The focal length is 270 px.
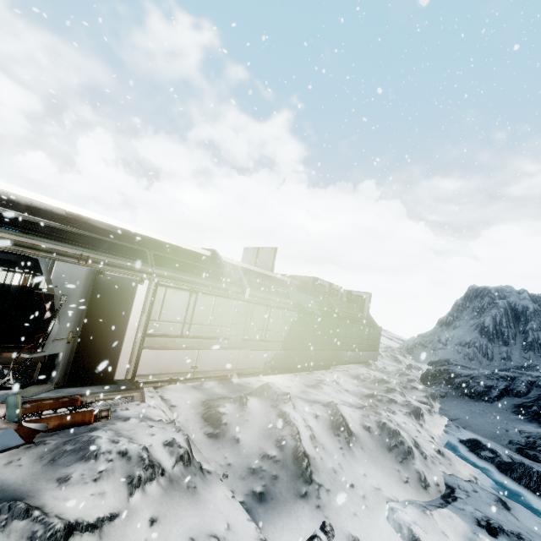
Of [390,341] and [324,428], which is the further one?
[390,341]

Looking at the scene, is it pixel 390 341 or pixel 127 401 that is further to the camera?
pixel 390 341

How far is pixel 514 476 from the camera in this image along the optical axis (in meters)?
8.35

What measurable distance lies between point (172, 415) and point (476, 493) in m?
7.88

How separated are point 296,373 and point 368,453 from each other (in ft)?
18.4

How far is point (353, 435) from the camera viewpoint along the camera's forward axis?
7.61 meters

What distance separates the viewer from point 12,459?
13.3 feet

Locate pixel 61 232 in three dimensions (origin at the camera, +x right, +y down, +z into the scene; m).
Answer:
(-7.92, -1.42, 10.23)

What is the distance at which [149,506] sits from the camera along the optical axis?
12.6ft

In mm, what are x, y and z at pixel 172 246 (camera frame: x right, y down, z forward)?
(-3891, -952, 10688)

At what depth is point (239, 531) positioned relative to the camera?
14.0ft

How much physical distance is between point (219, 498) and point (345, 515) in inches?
96.4

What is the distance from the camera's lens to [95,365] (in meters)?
6.67

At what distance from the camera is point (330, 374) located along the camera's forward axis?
14.1m

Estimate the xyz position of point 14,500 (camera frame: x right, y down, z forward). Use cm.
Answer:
(-314, 283, 332)

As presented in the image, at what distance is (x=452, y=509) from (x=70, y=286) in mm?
9728

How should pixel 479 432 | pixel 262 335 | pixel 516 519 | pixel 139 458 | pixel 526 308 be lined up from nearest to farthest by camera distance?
pixel 139 458 < pixel 516 519 < pixel 262 335 < pixel 479 432 < pixel 526 308

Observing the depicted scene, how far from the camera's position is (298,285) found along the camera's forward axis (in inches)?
678

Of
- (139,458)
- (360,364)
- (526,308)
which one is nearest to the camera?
(139,458)

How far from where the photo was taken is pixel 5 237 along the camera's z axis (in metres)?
5.64

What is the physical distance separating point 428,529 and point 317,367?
8.76 metres

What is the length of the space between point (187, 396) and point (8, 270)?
1013 centimetres

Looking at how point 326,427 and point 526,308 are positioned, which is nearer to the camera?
point 326,427
